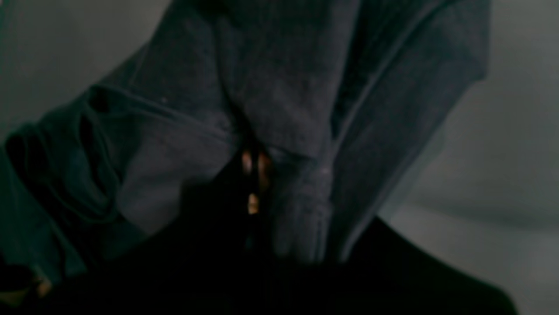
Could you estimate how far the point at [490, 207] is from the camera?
The camera's distance to the point at [490, 207] comes out to 9.2 centimetres.
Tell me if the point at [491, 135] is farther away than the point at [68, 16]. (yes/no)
no
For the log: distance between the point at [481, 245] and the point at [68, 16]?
The distance from the point at [481, 245] to the point at [68, 16] is 32.7 centimetres.
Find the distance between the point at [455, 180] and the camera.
The z-distance from the camera to the point at [455, 180] is 9.6 centimetres.
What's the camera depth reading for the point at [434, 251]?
The depth of the point at [434, 251] is 10.1 centimetres.
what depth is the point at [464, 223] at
Along the camera's viewing axis, the point at [464, 223] is 9.6 centimetres out.
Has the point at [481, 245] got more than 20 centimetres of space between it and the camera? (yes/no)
no
